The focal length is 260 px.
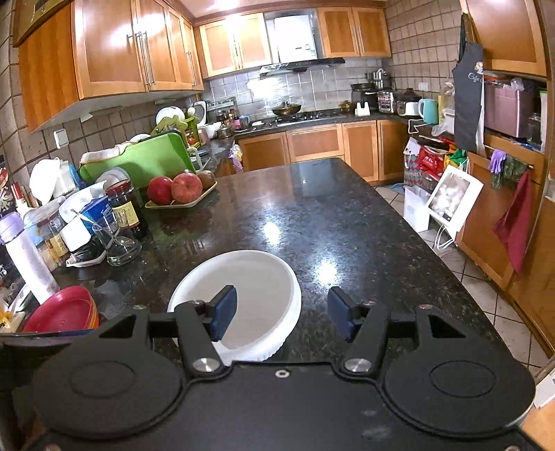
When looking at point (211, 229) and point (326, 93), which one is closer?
point (211, 229)

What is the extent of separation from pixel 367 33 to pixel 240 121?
1864 millimetres

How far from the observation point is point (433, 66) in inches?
69.65

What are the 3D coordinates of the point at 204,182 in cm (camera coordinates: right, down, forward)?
(-22.1, -12.5, 68.5)

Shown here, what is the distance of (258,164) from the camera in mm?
2722

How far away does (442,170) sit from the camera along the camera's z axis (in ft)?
5.89

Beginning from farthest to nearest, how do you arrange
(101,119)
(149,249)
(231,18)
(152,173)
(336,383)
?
(231,18) > (101,119) > (152,173) > (149,249) > (336,383)

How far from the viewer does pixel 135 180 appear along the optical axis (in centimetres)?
76.9

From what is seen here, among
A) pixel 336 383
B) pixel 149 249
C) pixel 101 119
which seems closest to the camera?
pixel 336 383

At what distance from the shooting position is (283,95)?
9.586 ft

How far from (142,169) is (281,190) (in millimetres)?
490

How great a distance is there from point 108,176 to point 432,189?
2292mm

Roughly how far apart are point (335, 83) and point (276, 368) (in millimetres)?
3434

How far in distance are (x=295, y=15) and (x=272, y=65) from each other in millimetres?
728

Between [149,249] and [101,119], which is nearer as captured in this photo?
[149,249]

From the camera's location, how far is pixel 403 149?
2731 millimetres

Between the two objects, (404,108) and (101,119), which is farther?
(404,108)

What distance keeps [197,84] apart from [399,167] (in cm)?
244.9

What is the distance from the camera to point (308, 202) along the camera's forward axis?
537 millimetres

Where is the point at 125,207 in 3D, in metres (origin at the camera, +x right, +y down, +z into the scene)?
(-0.345, -0.044, 0.486)

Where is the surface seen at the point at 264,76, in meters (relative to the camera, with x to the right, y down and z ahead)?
(-0.248, -1.841, 2.774)

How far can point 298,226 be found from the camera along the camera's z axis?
46.0 centimetres

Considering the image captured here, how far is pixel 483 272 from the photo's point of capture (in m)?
1.47
